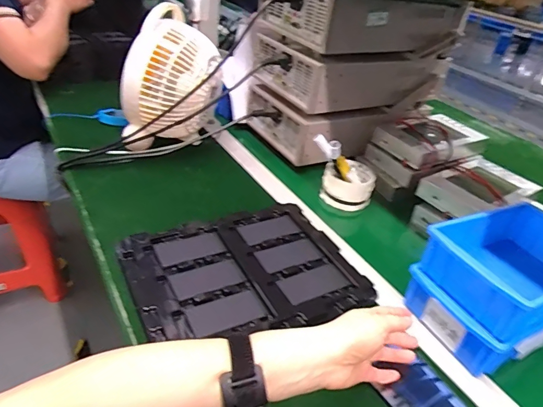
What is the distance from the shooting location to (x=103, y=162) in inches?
28.54

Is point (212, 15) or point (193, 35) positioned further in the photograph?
point (212, 15)

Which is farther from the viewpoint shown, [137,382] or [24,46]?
[24,46]

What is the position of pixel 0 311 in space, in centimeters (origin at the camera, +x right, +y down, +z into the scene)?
(-86.4, 34.3, 131.2)

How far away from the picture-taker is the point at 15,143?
1003 millimetres

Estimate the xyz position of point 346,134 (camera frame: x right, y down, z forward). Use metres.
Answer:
(0.148, -0.135, 0.811)

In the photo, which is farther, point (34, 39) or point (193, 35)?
point (34, 39)

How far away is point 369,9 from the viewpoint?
68.9 cm

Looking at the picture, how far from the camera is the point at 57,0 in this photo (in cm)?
102.5

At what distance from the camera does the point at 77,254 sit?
1.493 meters

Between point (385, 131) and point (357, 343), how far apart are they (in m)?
0.510

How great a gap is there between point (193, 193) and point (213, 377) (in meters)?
0.406

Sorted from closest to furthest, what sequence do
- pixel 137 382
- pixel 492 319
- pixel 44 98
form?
1. pixel 137 382
2. pixel 492 319
3. pixel 44 98

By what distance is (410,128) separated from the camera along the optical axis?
0.832 meters

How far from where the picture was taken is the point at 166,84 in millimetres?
706

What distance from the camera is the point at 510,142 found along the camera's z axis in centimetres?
106.9

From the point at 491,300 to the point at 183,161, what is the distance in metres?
0.526

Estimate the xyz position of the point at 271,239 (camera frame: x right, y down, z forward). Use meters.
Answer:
(0.000, 0.052, 0.587)

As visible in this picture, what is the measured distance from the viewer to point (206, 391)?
0.326 m

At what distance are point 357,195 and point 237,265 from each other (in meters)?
0.285

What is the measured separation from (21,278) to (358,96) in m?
1.139

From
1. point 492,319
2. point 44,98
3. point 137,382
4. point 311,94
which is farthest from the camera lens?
point 44,98

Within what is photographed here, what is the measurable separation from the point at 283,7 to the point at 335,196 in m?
0.356
